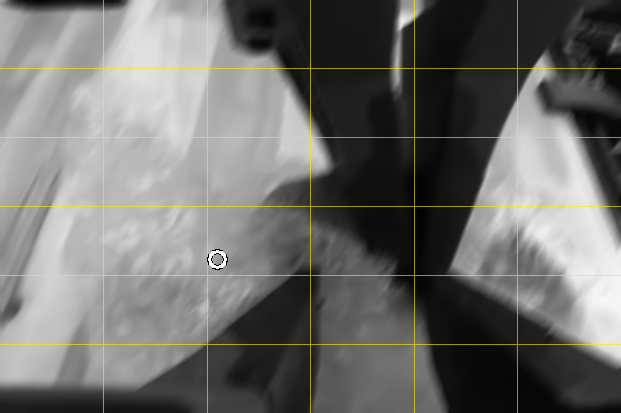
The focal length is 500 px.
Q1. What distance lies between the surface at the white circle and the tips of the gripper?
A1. The surface at the white circle lies roughly 4.3 centimetres from the fingertips.

